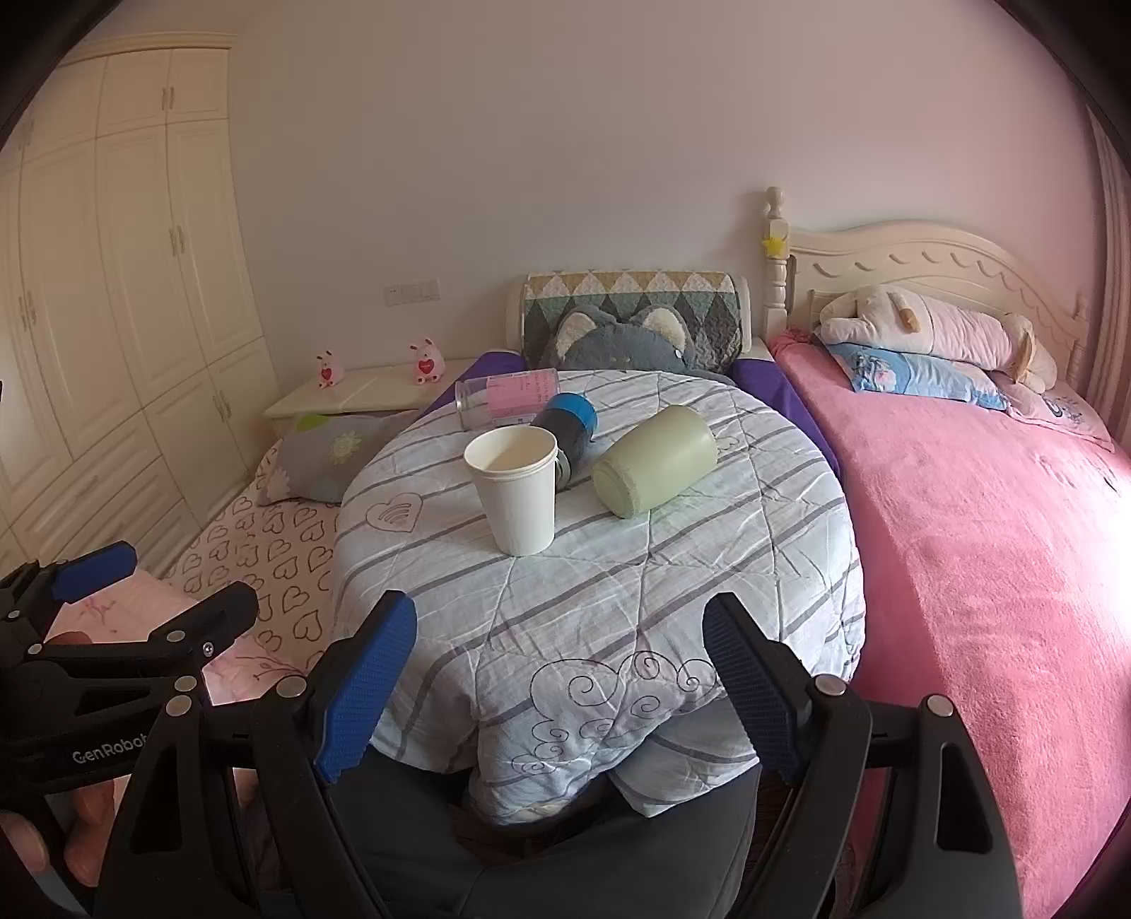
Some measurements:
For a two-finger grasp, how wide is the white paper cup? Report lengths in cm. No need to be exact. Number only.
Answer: 6
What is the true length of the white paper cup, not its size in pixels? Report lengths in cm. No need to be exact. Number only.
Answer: 11
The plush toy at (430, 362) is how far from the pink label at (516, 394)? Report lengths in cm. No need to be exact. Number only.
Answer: 103
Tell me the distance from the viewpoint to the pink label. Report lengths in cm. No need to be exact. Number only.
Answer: 54
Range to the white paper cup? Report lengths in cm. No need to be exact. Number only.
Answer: 31
